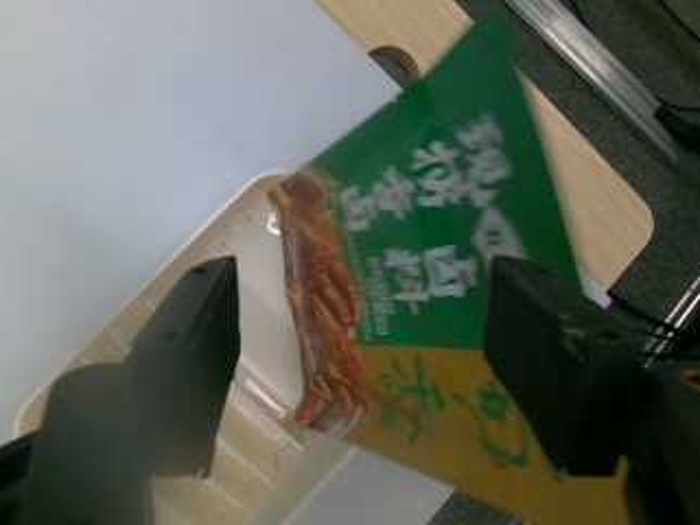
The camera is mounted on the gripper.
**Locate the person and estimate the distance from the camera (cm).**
I can't tell, because I don't see any person.

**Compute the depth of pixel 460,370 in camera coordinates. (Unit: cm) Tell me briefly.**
17.7 centimetres.

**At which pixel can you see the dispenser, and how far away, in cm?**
I can't tell, because I don't see any dispenser.

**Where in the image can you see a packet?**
427,263

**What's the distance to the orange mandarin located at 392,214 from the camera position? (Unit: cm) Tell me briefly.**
I can't answer that: there isn't an orange mandarin in the photo.

